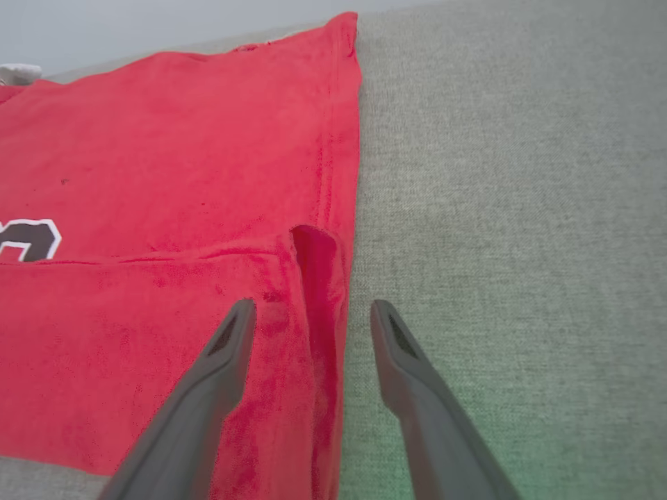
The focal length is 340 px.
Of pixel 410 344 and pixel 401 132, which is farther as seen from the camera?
pixel 401 132

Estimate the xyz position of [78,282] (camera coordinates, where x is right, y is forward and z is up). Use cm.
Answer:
(-11.3, 14.2, -1.5)

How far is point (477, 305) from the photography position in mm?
128

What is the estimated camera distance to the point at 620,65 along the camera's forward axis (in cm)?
18.8

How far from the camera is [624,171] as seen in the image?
0.496 feet

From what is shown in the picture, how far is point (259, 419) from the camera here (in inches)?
4.32

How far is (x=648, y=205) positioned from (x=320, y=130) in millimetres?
142

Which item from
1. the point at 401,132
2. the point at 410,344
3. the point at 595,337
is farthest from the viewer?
the point at 401,132

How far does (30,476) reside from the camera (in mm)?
115

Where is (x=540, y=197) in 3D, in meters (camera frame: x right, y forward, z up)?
(0.086, 0.148, 0.022)

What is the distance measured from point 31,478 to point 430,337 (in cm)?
15.7

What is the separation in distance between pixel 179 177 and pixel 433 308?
134mm

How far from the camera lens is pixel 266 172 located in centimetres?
16.3

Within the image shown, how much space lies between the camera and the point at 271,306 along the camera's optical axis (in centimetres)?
12.5

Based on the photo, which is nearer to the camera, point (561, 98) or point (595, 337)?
point (595, 337)

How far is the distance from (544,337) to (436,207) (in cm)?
6.2

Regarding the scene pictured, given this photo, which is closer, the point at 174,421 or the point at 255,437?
the point at 174,421

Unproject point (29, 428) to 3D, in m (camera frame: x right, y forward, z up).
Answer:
(-0.117, 0.119, -0.069)

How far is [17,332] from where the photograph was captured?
13.4 cm

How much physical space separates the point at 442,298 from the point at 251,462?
0.085m

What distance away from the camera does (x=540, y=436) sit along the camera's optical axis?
10.8cm

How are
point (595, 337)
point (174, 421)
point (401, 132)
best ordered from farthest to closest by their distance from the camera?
point (401, 132) → point (595, 337) → point (174, 421)

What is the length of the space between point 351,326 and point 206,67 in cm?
19.4
